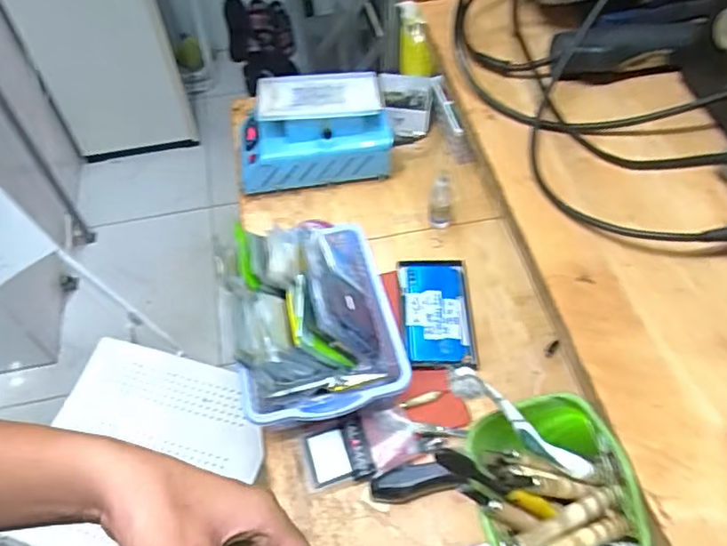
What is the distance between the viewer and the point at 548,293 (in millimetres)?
381

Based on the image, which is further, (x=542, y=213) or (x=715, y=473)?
(x=542, y=213)

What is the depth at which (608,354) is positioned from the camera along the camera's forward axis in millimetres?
352

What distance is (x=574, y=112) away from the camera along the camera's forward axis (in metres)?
0.466

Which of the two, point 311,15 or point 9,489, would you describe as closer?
point 9,489

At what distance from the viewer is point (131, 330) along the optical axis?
1135mm

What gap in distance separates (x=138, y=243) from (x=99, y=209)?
208 millimetres

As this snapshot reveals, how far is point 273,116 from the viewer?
91.7 centimetres

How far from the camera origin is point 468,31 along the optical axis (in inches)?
21.60

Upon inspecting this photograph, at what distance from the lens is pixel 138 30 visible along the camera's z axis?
1.749m

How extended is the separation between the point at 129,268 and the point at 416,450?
1410 mm

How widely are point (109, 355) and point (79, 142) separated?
3.670 ft

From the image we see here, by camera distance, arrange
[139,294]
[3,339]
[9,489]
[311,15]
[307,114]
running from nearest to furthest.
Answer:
[9,489] < [307,114] < [3,339] < [139,294] < [311,15]

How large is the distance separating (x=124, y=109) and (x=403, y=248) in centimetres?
138.0

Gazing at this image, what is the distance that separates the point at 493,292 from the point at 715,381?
52.1 cm

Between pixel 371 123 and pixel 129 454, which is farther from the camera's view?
pixel 371 123

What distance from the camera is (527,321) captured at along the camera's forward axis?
2.682 feet

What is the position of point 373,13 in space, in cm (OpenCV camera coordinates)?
(2.8, -70.3, 160.4)

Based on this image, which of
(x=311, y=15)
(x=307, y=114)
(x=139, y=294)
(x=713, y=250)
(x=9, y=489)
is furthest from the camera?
(x=311, y=15)

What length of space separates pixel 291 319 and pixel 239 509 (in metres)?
0.396

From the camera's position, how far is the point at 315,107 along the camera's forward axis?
921 mm

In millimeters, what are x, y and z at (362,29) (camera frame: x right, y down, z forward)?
(-4, -770, 1871)

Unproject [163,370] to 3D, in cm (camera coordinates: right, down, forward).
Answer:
(-38.1, 18.6, 112.8)
